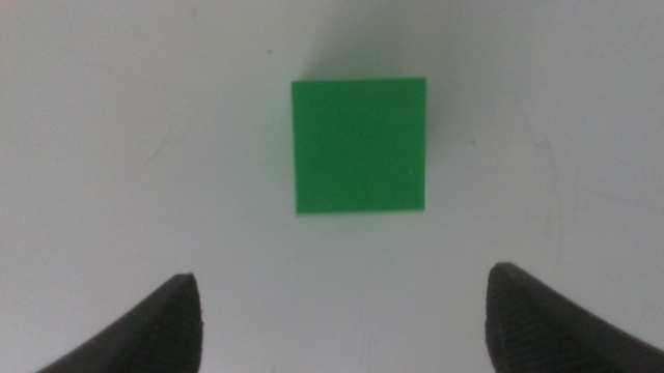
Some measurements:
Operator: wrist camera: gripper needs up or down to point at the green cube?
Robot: up
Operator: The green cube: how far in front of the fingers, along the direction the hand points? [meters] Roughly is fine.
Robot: 0.07 metres
